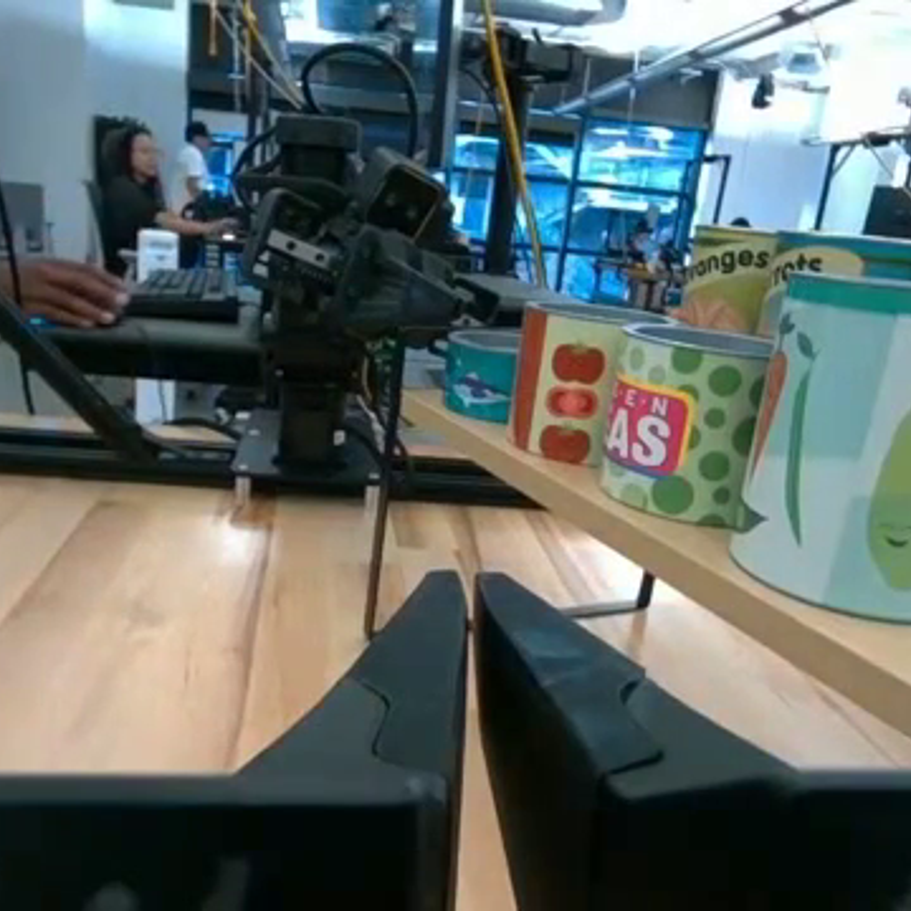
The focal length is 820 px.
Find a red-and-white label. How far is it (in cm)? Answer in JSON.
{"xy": [649, 418], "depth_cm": 27.7}
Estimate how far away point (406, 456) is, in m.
0.752
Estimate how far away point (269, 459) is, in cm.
70.3
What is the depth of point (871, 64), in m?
4.614
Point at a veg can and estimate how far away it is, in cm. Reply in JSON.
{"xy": [907, 358], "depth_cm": 20.1}
